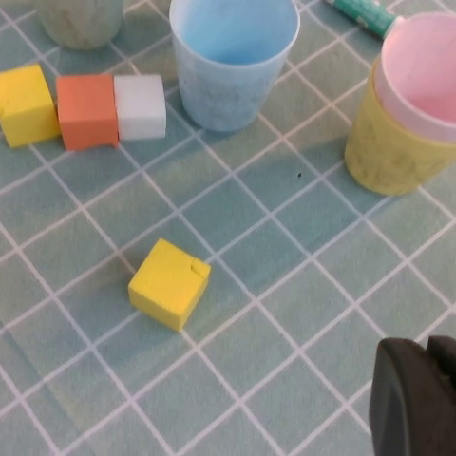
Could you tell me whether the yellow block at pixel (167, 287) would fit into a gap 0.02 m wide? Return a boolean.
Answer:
false
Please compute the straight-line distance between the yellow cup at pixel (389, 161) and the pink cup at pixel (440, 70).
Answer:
0.064 m
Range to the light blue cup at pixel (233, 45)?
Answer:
0.406 m
